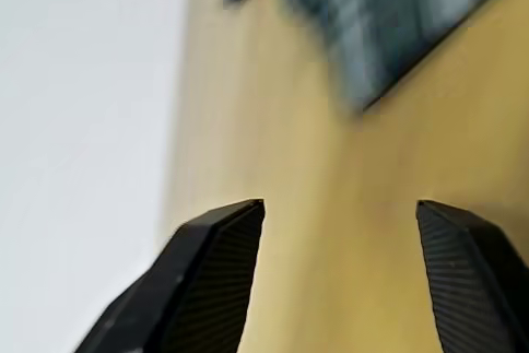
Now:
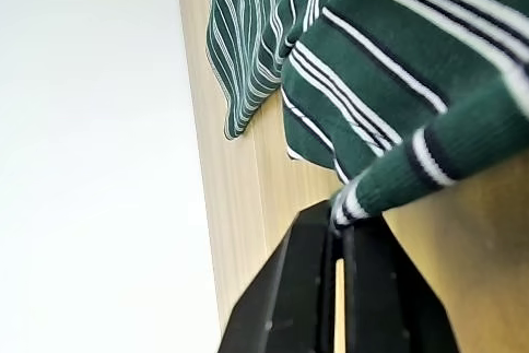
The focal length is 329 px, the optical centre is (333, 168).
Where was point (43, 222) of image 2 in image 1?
[42, 51]
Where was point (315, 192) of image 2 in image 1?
[314, 67]
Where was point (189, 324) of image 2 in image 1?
[163, 185]
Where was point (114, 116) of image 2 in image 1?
out of view
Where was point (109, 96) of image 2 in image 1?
out of view
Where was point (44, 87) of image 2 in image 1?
out of view
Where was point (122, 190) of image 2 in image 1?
[123, 44]
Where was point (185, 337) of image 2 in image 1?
[157, 194]
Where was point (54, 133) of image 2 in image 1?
out of view
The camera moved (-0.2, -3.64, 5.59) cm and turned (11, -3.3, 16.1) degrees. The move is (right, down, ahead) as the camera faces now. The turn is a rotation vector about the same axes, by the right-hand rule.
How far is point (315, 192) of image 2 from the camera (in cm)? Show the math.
In image 1: (314, 67)
Lens distortion: small
Corrected for the turn = (314, 67) rotated by (-11, 3.3, -16.1) degrees = (316, 139)
Shift in y = 139 − 192 = -53 px
Pixels from centre = 139 − 168 = -29 px
Depth = (focal length × move down − pixels from centre × move ahead) / shift = (329 × (-3.64) − (-29) × 5.59) / (-53) = (-1197.56 − (-162.11)) / (-53) = -1035.45 / (-53) = 19.5 cm
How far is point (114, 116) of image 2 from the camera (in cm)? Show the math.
In image 1: out of view, so can't triangulate
Depth ≈ 59.7 cm
